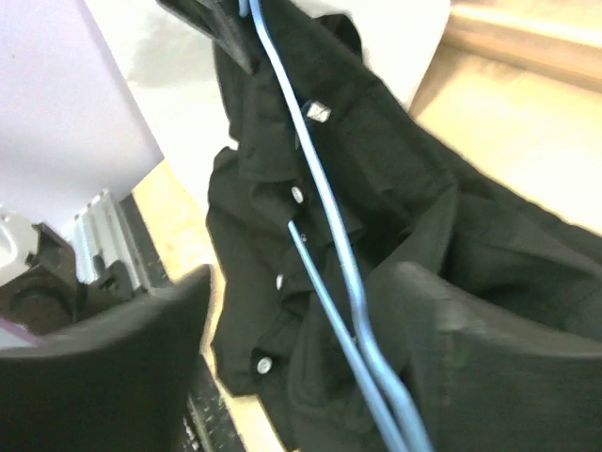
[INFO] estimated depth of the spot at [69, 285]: 352 mm.
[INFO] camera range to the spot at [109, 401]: 71 mm.
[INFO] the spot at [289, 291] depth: 285 mm.
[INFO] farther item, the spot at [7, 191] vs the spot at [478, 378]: The spot at [7, 191].
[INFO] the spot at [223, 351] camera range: 325 mm.
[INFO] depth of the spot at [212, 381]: 356 mm.
